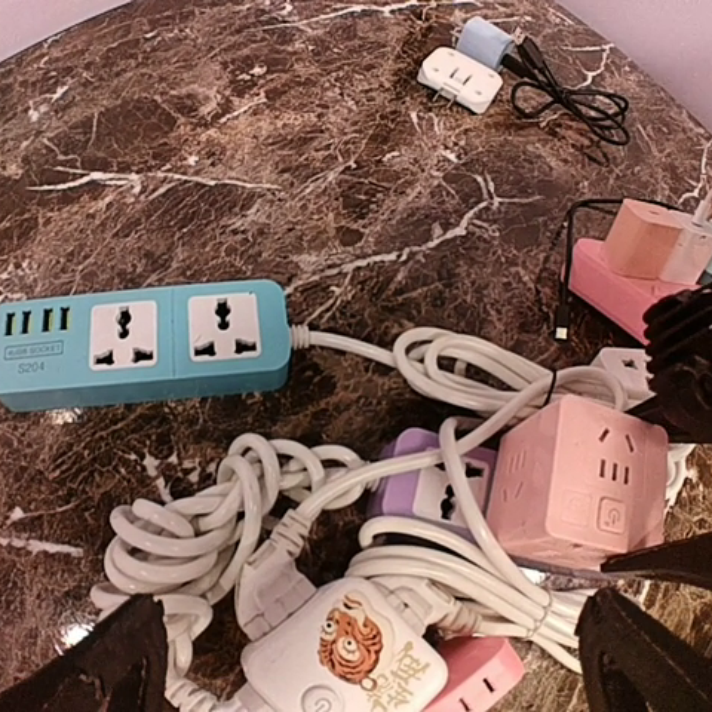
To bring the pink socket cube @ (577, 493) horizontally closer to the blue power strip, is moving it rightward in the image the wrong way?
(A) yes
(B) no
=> (A)
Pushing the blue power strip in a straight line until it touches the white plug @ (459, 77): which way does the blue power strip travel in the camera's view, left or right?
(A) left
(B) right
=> (B)
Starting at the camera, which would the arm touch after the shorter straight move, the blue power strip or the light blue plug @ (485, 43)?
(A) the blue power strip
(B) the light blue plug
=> (A)
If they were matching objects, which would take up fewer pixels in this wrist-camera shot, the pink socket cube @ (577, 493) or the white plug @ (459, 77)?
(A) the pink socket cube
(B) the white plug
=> (B)
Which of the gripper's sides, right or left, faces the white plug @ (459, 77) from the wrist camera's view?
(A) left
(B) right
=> (B)
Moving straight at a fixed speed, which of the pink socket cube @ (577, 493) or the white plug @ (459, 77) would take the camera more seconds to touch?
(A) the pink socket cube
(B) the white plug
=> (B)
